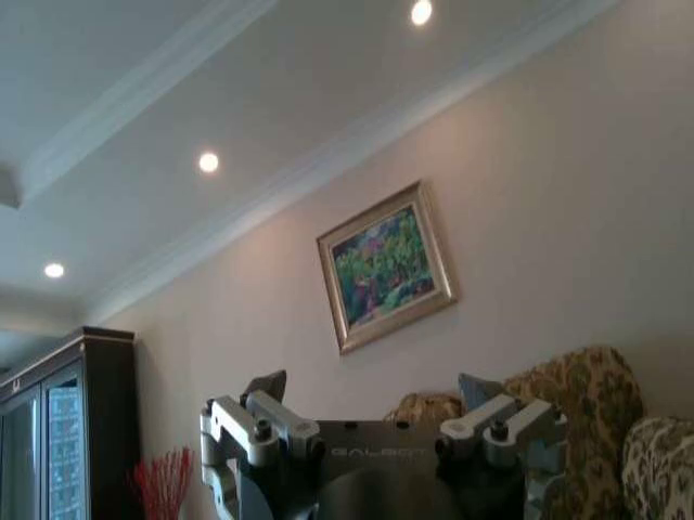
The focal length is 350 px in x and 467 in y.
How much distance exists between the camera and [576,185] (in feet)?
6.654

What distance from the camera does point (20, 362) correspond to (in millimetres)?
3285

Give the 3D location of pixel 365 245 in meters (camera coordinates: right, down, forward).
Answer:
(0.106, -0.103, 2.409)

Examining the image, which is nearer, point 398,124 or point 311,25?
point 311,25

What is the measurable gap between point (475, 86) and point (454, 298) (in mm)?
1077

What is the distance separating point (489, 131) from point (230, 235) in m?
2.001

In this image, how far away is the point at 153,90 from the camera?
6.337 ft

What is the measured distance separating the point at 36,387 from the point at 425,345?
117.01 inches

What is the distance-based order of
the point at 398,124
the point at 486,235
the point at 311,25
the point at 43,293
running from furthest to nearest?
the point at 43,293
the point at 398,124
the point at 486,235
the point at 311,25

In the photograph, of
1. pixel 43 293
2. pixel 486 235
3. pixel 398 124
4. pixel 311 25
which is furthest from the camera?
pixel 43 293

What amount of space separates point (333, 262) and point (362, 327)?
0.400 m

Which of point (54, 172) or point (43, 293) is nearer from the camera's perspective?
point (54, 172)

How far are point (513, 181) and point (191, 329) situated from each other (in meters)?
2.496

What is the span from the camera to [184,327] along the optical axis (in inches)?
112.61

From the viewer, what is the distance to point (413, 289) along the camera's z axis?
226.0 centimetres

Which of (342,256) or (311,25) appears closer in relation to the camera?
(311,25)

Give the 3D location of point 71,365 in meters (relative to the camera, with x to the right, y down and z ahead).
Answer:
(-2.086, 0.562, 2.616)

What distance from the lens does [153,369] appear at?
2.902 metres

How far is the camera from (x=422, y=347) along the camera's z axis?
7.165 feet

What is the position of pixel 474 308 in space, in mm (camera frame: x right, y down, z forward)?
(744, 192, 2116)

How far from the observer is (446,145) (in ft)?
7.681

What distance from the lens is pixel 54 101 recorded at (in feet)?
6.202

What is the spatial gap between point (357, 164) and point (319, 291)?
2.440 ft
